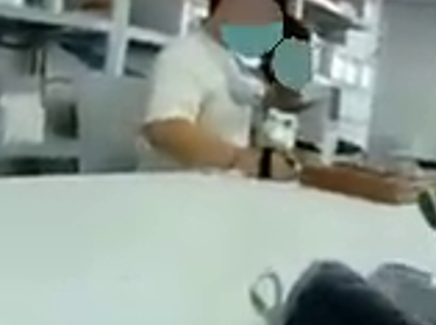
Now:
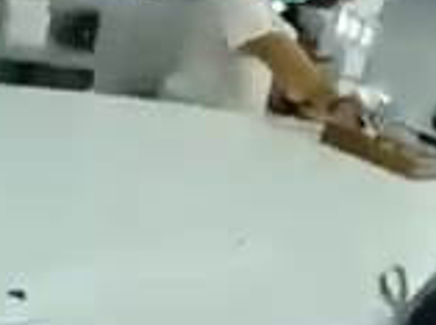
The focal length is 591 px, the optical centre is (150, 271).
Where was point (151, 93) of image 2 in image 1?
[128, 168]
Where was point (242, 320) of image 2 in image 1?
out of view
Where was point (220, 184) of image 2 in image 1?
[144, 236]
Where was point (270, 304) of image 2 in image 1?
out of view
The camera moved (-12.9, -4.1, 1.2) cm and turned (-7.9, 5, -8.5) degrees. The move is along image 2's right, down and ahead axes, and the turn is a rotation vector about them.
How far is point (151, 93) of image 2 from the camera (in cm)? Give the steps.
Match in image 1: (128, 168)
Lens distortion: too large to triangulate
Depth by eye ~ 174.4 cm
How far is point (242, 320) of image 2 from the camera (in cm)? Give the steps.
Match in image 1: out of view, so can't triangulate
Depth by eye ~ 33.8 cm
